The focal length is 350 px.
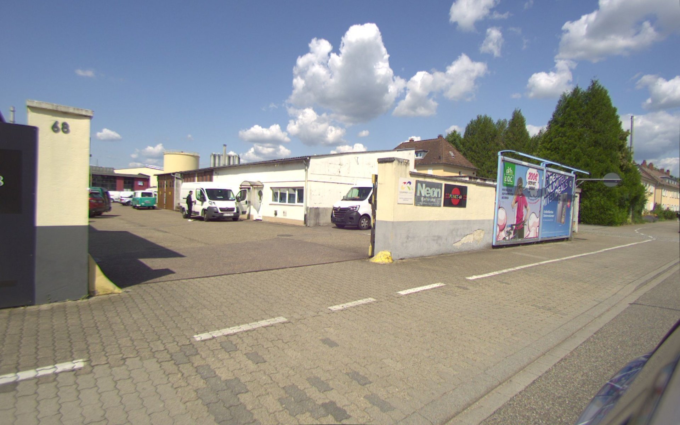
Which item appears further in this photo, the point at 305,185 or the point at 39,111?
the point at 305,185

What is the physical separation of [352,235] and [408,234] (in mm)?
5630

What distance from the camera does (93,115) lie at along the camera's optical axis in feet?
14.5

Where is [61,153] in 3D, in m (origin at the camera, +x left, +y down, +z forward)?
(3.32, -0.65, 4.26)

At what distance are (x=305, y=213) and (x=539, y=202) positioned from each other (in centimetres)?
1077

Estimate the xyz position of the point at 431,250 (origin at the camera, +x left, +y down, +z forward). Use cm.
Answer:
(-252, 106, 920)

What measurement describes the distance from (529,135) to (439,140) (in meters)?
13.6

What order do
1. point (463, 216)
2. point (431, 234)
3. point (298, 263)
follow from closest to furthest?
1. point (298, 263)
2. point (431, 234)
3. point (463, 216)

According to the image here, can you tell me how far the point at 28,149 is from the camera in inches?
159

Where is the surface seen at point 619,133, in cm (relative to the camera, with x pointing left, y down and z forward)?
(-2666, -677, 3297)

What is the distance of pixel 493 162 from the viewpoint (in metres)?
53.4

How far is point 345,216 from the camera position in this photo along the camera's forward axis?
17.0m

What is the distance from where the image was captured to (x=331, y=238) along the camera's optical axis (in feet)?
42.7

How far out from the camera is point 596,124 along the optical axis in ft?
111

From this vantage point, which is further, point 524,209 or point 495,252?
point 524,209

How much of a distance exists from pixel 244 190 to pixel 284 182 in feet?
18.1

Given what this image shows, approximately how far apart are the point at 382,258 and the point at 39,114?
637 cm

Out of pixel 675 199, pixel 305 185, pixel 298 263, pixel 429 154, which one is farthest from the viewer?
pixel 675 199

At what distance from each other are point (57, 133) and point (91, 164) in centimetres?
47

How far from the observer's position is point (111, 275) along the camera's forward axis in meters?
5.88

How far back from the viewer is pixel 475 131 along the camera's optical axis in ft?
191

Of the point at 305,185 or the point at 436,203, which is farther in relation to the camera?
the point at 305,185

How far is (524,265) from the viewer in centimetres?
856
